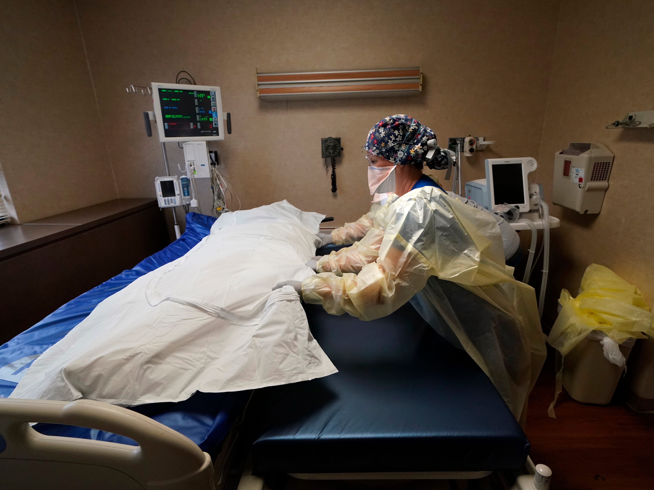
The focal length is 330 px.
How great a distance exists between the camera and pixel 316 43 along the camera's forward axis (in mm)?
2432

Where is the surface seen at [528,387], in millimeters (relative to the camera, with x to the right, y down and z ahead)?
(740, 524, 1191)

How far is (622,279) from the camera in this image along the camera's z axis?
1656 mm

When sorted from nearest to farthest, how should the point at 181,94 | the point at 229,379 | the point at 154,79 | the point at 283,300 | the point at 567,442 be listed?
1. the point at 229,379
2. the point at 283,300
3. the point at 567,442
4. the point at 181,94
5. the point at 154,79

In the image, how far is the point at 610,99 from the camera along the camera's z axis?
1.78 m

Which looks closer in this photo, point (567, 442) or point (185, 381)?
point (185, 381)

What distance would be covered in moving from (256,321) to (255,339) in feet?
0.37

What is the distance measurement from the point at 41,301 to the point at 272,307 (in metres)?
1.51

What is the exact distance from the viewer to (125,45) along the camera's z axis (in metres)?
2.55

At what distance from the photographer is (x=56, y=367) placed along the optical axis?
854mm

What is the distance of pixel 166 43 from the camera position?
251cm

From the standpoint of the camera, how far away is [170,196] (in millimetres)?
2395

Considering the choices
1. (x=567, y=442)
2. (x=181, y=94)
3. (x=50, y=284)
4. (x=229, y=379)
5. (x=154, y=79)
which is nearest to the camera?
(x=229, y=379)

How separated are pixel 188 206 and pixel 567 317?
9.01ft

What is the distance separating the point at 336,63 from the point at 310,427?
2.42m

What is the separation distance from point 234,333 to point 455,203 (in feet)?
2.65

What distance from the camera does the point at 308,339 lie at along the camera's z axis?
3.34ft

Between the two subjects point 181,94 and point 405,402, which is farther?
point 181,94

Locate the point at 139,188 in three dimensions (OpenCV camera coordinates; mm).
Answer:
(-1589, -476, 2887)

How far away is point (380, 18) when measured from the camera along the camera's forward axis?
2352mm

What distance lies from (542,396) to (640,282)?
2.52 feet

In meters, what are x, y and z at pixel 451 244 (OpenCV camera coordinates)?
(0.39, 0.00, 1.02)
